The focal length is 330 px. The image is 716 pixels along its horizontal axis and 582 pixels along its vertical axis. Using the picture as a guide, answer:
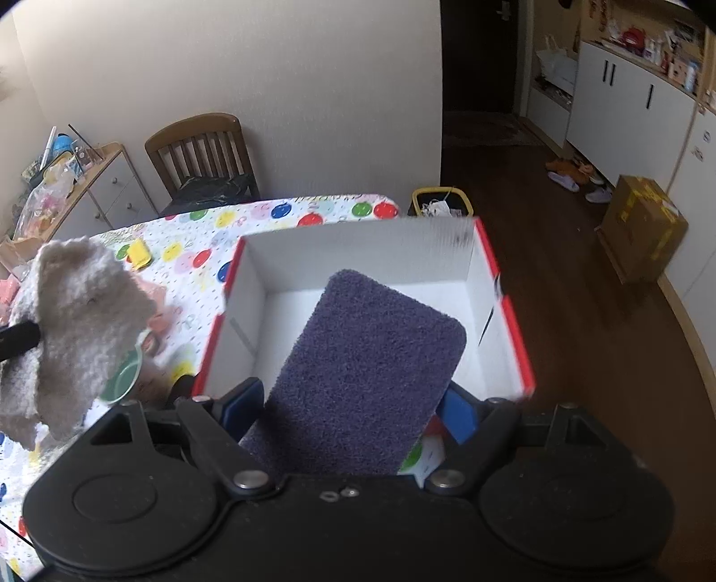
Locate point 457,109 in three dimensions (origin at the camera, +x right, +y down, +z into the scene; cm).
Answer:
(93.0, -172.5, 243.7)

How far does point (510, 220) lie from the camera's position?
1598 millimetres

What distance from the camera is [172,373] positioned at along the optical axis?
1.312 feet

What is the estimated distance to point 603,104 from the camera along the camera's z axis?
1.291 m

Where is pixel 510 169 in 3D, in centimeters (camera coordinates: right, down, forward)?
(106.0, -90.9, 190.5)

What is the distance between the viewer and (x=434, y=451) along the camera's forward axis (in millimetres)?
309

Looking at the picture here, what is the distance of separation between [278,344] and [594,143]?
2.281m

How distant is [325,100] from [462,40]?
1.929 meters

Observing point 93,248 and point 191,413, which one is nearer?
point 191,413

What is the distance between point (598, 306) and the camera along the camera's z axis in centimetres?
120.2

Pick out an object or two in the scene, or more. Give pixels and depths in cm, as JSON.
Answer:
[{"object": "box", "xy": [475, 278], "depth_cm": 38.4}, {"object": "sponge", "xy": [367, 367], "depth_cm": 13.2}]

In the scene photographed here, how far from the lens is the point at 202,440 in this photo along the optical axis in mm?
69

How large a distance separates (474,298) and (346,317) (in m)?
0.303

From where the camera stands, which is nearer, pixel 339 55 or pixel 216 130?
pixel 339 55

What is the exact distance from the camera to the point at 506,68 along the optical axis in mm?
2099

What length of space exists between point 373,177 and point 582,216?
129.7 cm

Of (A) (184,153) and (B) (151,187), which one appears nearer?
(A) (184,153)

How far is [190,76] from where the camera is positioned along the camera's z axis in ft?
2.929
